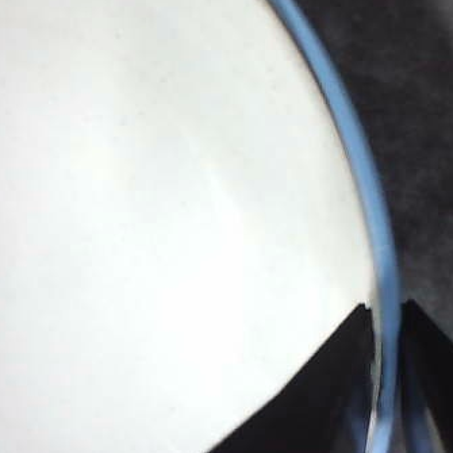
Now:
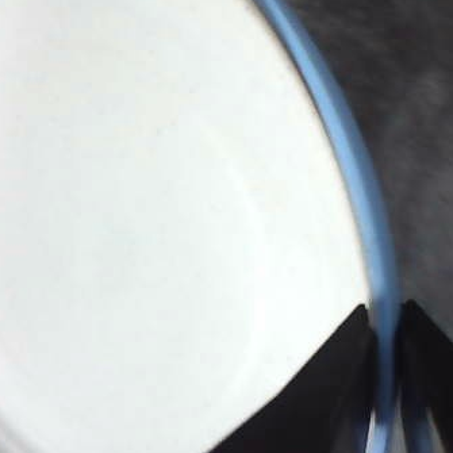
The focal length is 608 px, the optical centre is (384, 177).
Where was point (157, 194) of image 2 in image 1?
out of view
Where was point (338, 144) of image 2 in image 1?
moved
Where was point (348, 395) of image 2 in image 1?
on the gripper
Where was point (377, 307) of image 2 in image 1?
moved
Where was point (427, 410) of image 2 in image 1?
on the gripper
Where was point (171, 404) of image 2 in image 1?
out of view
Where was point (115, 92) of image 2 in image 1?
out of view
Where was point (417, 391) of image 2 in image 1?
on the gripper
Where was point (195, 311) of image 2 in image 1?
out of view
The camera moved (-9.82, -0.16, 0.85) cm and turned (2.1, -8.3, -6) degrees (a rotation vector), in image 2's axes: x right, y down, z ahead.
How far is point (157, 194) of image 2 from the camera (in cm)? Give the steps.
Match in image 1: out of view, so can't triangulate
Depth by eye ≈ 15.5 cm
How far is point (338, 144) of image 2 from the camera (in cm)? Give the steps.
Match in image 1: it moved, so can't triangulate
Depth by eye ≈ 11.5 cm
